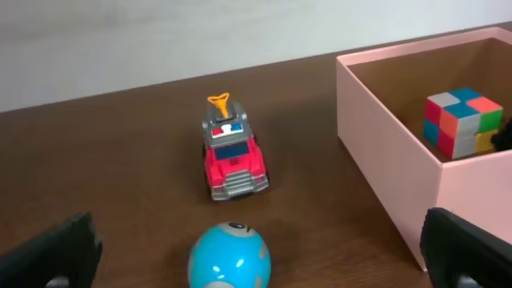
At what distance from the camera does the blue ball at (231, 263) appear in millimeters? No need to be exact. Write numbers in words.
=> Two hundred twenty-six millimetres
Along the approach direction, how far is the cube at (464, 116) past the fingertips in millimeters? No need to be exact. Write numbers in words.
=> Two hundred twenty-two millimetres
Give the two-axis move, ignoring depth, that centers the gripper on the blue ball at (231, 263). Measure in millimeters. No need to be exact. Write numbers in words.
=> Left: twenty millimetres / down: one hundred nineteen millimetres
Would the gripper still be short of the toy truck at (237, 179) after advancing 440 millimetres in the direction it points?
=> No
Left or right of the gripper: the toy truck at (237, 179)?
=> Left
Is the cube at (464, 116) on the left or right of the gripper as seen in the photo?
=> Right
